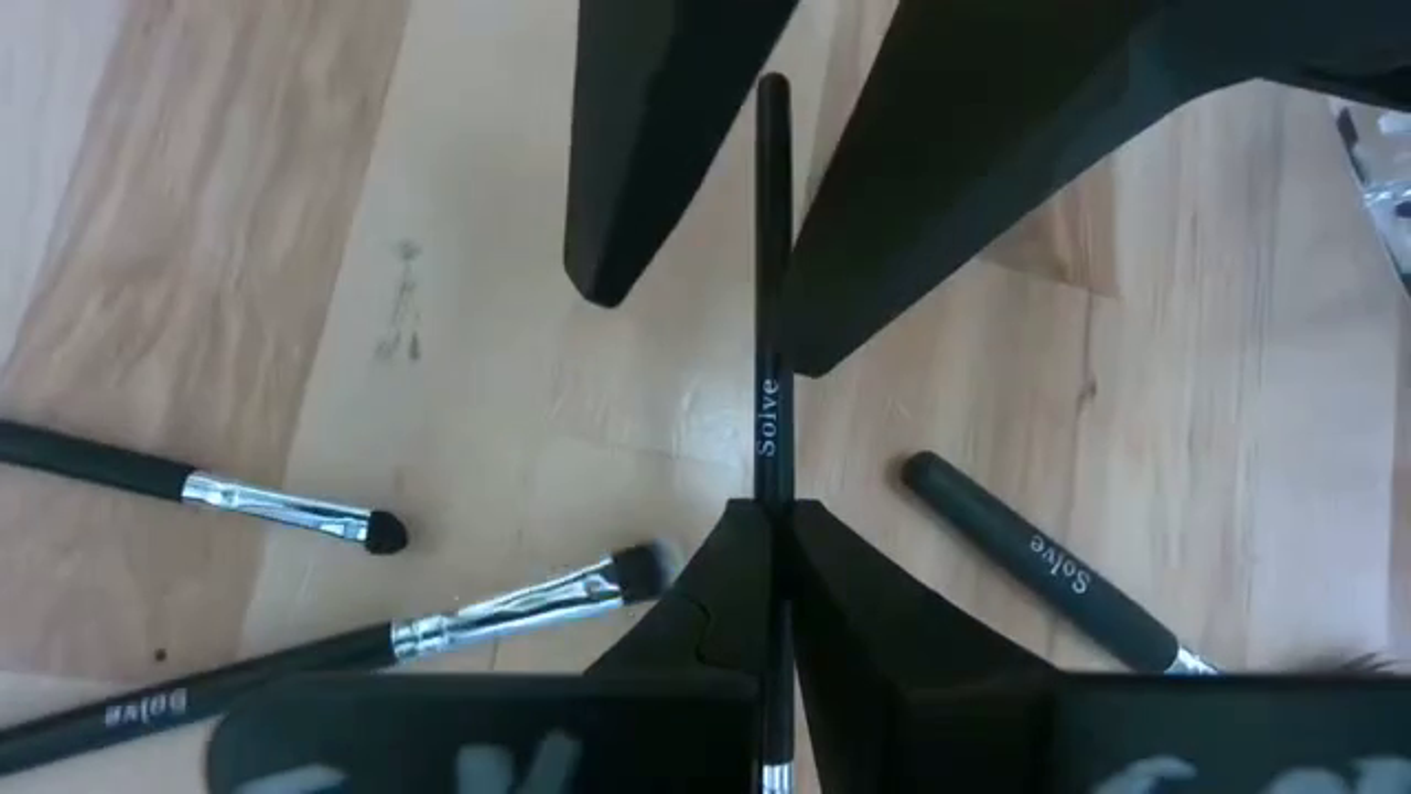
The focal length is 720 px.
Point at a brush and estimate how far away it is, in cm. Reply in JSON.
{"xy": [629, 576], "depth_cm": 13.8}
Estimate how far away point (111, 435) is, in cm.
12.2
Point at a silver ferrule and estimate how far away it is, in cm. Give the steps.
Location: (336, 519)
Endpoints: (183, 485), (366, 526)
Span in the image = √((366 − 183)² + (526 − 485)²) = 188 px
Actual span ≈ 3.1 cm
Depth = focal length × actual span ÷ span in the image = 720 × 3.1 ÷ 188 = 11.9 cm
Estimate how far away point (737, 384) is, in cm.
14.9
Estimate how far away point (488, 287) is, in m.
0.14
